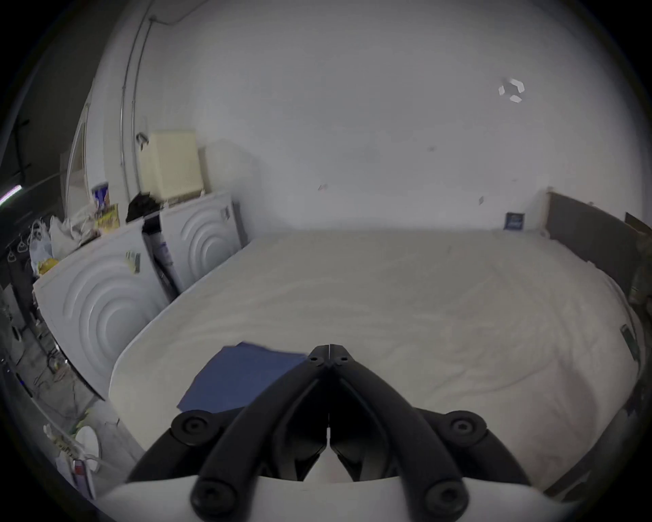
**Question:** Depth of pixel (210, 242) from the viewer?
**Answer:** 96.5 cm

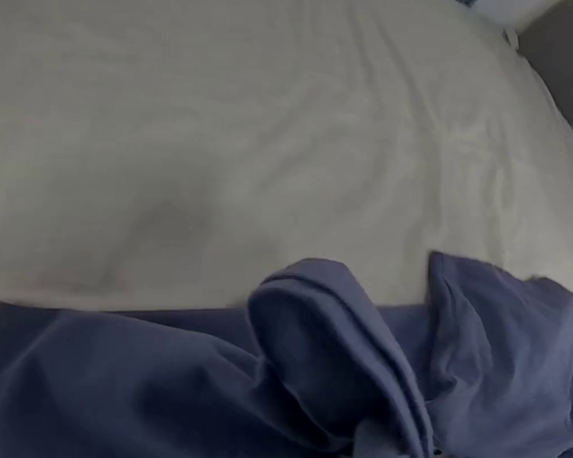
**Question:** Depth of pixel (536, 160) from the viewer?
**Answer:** 38.1 cm

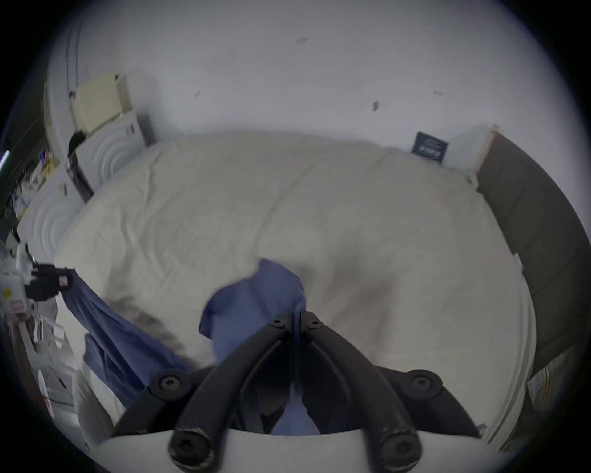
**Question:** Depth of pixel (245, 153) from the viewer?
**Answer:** 57.4 cm

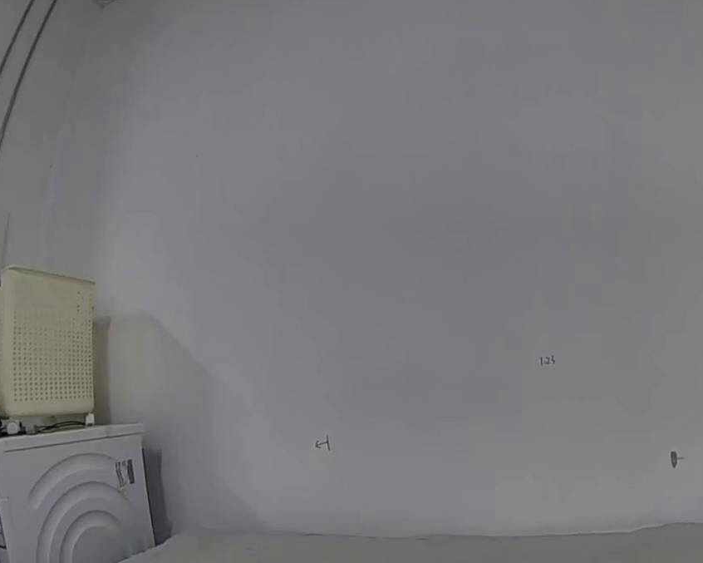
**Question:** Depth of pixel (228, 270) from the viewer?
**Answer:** 154.3 cm

